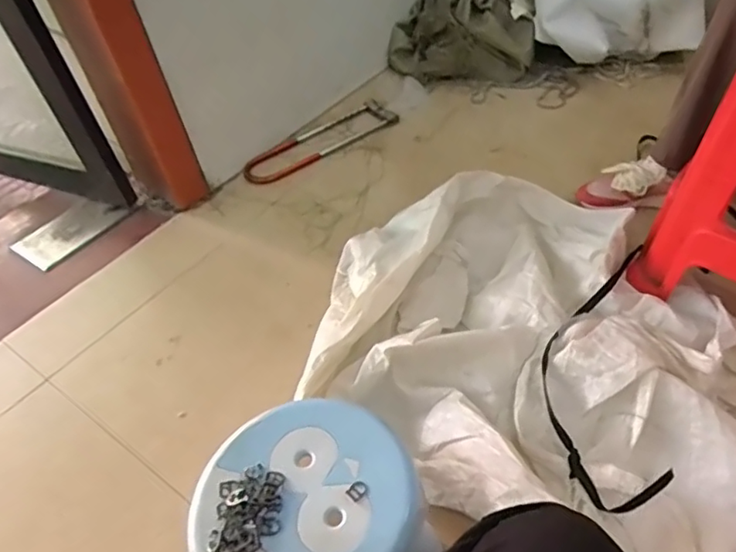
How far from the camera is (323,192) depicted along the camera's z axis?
48.90 inches

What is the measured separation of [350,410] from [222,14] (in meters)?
0.87

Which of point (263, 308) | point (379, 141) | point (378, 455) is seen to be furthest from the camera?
point (379, 141)

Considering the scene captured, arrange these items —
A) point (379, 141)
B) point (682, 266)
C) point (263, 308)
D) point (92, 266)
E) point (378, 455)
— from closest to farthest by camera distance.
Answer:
point (378, 455), point (682, 266), point (263, 308), point (92, 266), point (379, 141)

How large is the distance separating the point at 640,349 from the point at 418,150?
0.69 metres

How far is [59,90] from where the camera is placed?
102.4 centimetres

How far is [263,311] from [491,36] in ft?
3.00

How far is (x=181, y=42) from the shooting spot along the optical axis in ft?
3.54

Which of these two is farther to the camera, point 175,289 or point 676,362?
point 175,289

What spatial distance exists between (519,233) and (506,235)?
1.17 inches

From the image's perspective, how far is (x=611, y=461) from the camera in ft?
2.32

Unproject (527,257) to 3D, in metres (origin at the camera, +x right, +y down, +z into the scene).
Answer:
(0.278, -0.032, 0.971)

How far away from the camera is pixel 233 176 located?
129.2 cm

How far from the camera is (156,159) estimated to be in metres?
1.18

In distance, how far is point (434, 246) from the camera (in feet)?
3.24

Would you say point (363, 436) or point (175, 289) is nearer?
point (363, 436)

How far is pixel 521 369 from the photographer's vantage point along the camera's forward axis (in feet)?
2.66

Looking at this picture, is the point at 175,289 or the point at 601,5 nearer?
the point at 175,289

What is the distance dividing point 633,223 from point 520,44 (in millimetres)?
611

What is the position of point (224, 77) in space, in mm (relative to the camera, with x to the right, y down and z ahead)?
(-290, -404, 1189)

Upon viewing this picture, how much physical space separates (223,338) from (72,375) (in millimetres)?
247

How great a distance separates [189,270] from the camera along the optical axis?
3.691 feet

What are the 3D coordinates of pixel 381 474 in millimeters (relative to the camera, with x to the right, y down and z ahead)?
(15, 207, 594)
